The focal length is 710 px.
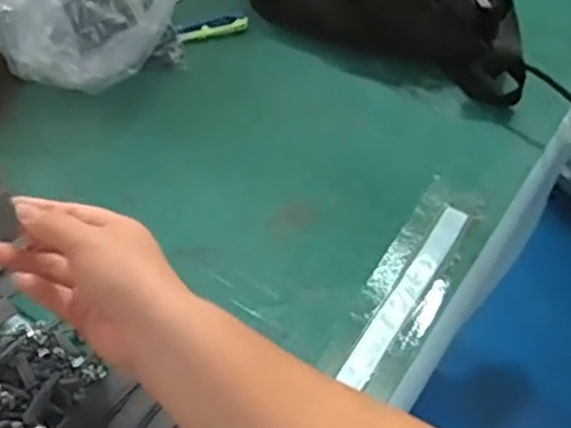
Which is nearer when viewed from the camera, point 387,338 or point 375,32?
point 387,338

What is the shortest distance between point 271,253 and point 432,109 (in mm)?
242

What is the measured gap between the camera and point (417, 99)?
70.8cm

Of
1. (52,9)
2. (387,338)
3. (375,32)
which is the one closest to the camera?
(387,338)

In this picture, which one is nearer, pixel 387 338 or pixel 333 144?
pixel 387 338

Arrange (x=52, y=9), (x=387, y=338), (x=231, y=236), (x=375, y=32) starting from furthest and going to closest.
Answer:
(x=375, y=32) → (x=52, y=9) → (x=231, y=236) → (x=387, y=338)

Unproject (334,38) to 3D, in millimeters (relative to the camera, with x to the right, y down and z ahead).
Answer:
(49, -179, 750)

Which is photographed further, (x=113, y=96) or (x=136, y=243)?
(x=113, y=96)

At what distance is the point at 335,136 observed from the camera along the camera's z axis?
65.5 cm

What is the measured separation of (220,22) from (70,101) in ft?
0.610

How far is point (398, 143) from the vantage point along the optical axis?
66.0 cm

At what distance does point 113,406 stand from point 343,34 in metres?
0.465

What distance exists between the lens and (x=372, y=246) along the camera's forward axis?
0.570 metres

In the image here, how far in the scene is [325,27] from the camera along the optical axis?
0.744m

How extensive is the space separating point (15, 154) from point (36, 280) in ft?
0.803

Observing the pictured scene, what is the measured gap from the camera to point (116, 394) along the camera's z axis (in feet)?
1.473

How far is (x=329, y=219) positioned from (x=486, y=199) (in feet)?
0.457

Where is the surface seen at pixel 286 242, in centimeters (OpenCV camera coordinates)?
(0.0, 2.4, 57.2)

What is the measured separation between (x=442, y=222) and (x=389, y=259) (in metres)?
0.068

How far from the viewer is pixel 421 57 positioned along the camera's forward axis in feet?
2.450

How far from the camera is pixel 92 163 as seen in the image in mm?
614

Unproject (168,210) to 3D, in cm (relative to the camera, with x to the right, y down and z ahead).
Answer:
(-9.7, -0.2, 58.0)

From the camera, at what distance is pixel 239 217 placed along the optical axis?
1.918ft
